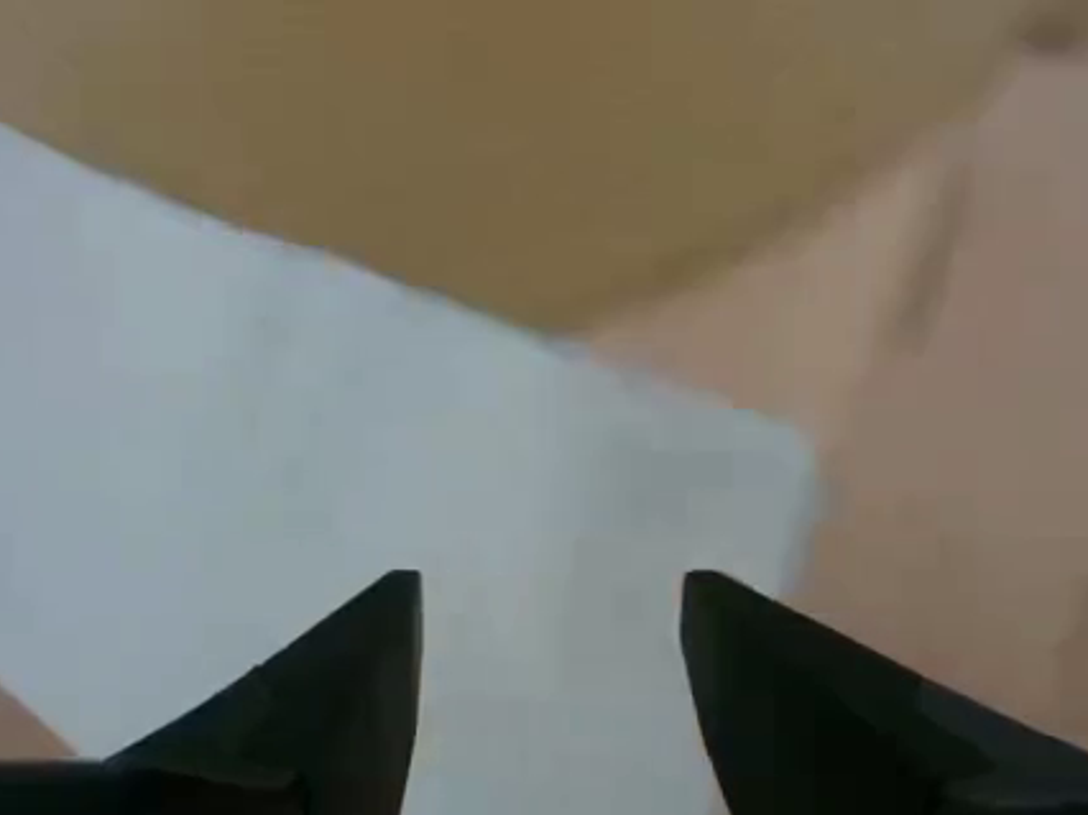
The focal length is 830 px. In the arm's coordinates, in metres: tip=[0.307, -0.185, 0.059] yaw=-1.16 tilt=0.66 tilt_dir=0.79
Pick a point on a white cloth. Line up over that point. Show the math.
White cloth: pixel (269, 486)
Going straight down, the gripper lands at: (590, 636)
Offset right in the image ≈ -0.073 m
Offset up in the image ≈ 0.035 m
Image right, in the arm's axes = (cos(yaw), sin(yaw)) = (cos(-1.16), sin(-1.16)) = (0.399, -0.917)
Image up, in the arm's axes = (-sin(yaw), cos(yaw)) = (0.917, 0.399)
Move = offset right × image right + offset up × image up = -0.073 × (0.399, -0.917) + 0.035 × (0.917, 0.399) = (0.003, 0.081) m
Target = tip + move = (0.307, -0.185) + (0.003, 0.081) = (0.310, -0.104) m
Distance to move = √(0.003² + 0.081²) = 0.081 m
Already lined up (within 0.02 m)? 0.081 ≥ 0.02, so no
